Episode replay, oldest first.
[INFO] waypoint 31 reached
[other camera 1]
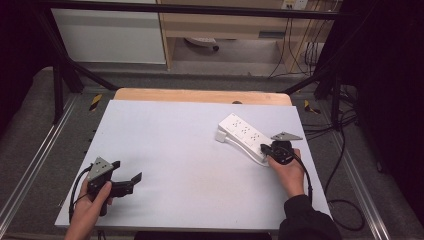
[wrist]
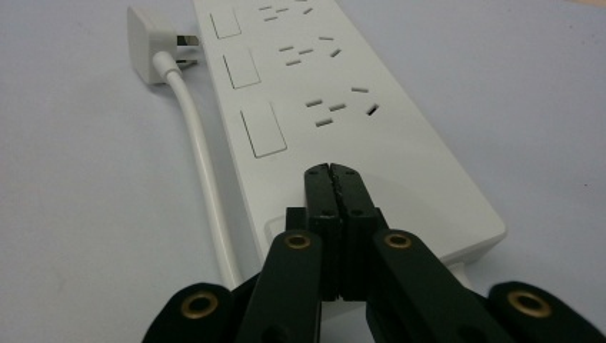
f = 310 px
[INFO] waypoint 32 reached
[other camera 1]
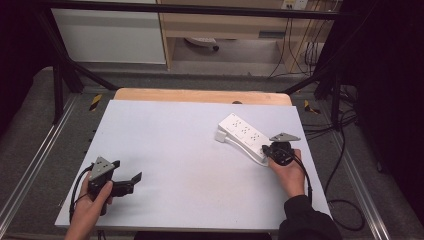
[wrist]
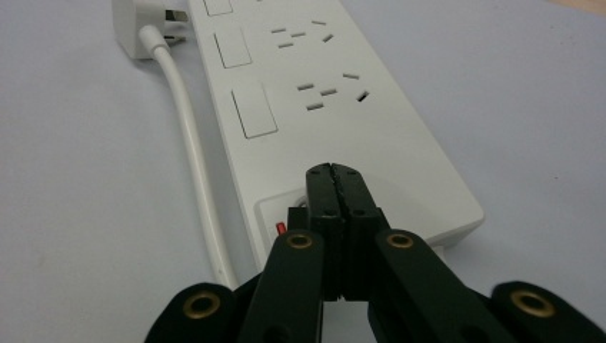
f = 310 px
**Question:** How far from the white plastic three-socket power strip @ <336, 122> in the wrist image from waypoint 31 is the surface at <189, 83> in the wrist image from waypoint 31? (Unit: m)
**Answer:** 0.106 metres

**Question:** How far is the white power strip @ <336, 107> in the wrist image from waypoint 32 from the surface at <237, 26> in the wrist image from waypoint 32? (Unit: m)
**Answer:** 0.075 metres

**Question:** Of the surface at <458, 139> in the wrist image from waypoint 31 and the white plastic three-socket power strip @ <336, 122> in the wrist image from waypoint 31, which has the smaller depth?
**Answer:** the white plastic three-socket power strip @ <336, 122> in the wrist image from waypoint 31

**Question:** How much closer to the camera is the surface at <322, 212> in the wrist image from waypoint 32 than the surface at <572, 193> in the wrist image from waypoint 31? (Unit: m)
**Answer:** 0.062 metres

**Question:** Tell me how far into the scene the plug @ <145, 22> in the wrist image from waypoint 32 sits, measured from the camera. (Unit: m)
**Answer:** 0.162 metres

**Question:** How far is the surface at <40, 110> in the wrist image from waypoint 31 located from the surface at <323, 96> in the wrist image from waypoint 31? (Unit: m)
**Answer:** 0.170 metres

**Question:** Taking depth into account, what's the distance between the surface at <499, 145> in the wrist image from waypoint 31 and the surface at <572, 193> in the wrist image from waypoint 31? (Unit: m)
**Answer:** 0.037 metres

